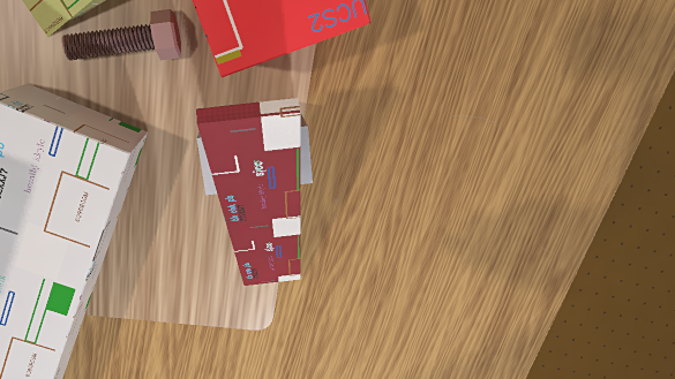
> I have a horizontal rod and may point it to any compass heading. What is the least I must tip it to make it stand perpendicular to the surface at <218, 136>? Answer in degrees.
46 degrees
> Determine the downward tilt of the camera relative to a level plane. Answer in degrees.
71 degrees
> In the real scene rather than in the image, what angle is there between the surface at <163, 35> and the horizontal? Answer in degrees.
0 degrees
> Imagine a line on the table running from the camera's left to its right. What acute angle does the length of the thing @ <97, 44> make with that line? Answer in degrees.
5 degrees
